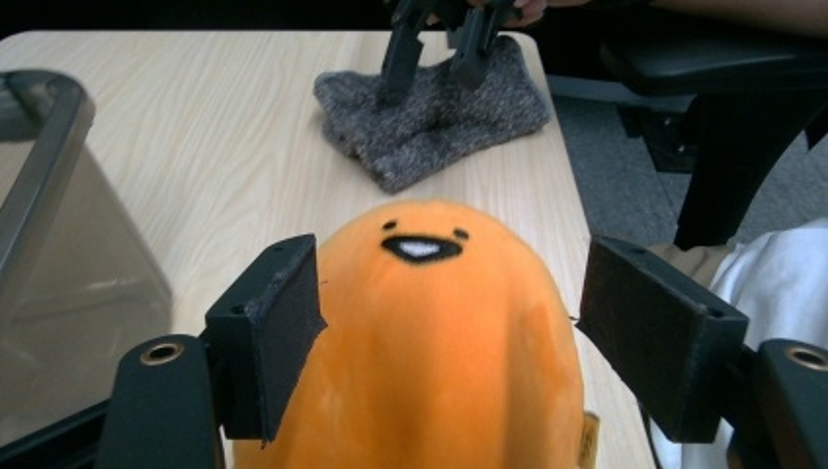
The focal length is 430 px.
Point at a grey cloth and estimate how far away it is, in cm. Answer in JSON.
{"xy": [407, 139], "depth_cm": 31.5}
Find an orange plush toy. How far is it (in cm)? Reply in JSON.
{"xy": [440, 385], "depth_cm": 11.8}
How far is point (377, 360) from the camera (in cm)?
12.4
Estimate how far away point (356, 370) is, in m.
0.12
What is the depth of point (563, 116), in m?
1.45
